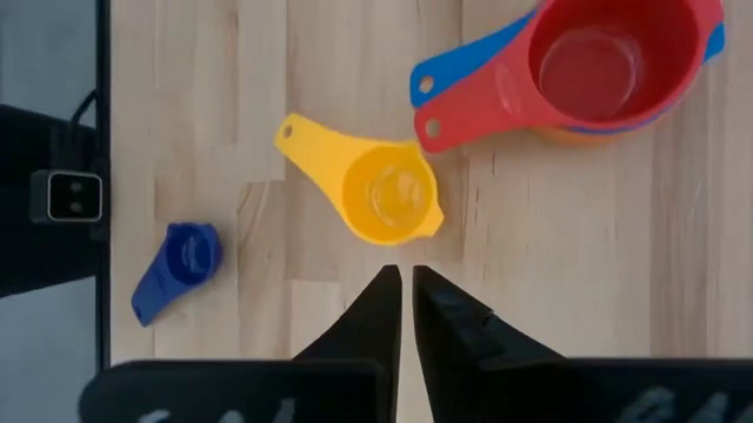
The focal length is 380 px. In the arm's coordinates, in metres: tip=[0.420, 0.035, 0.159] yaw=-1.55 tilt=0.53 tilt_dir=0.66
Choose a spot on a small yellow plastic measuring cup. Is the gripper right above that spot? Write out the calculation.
Small yellow plastic measuring cup: at (387, 195)
Going straight down, the gripper lands at: (468, 254)
Error right in the picture ≈ -0.055 m
Error up in the picture ≈ 0.041 m
Picture right, in the arm's axes = (cos(yaw), sin(yaw)) = (cos(-1.55), sin(-1.55)) = (0.021, -1.000)
Picture up, in the arm's axes = (-sin(yaw), cos(yaw)) = (1.000, 0.021)
Move = error right · picture right + error up · picture up = -0.055 · (0.021, -1.000) + 0.041 · (1.000, 0.021) = (0.040, 0.056) m
Goal = tip + move = (0.420, 0.035) + (0.040, 0.056) = (0.460, 0.091) m
Distance to move = √(0.040² + 0.056²) = 0.069 m
Lined up (within 0.02 m)? 0.069 ≥ 0.02, so no
